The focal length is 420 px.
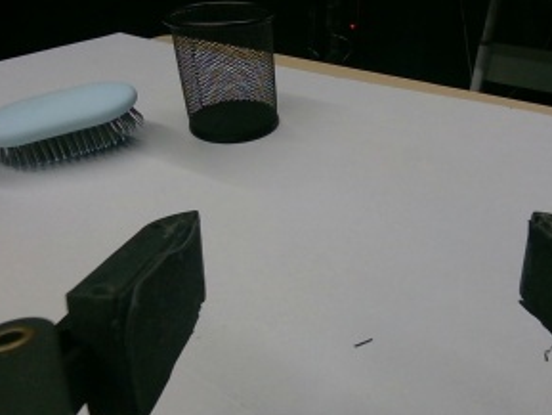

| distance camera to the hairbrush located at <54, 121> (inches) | 13.3 |
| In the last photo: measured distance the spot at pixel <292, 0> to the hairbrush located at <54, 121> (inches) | 60.5 |
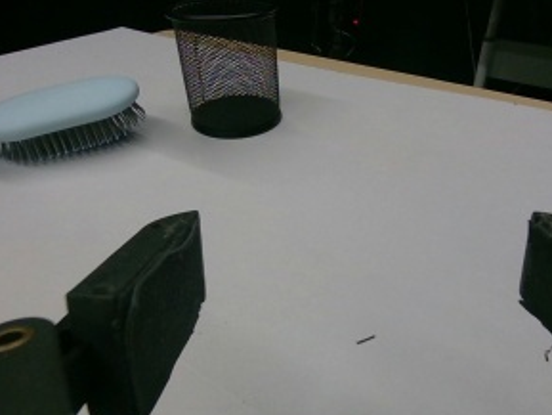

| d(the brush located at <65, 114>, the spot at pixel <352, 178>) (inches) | 8.9 |
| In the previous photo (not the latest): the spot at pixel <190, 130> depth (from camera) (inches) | 15.4 |
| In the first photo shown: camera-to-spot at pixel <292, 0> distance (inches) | 65.1 |
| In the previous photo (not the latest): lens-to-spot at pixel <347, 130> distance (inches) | 14.8 |
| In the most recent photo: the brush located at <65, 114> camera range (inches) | 13.3 |
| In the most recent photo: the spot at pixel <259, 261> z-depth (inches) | 9.5 |
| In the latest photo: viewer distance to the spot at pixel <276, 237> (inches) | 10.1 |
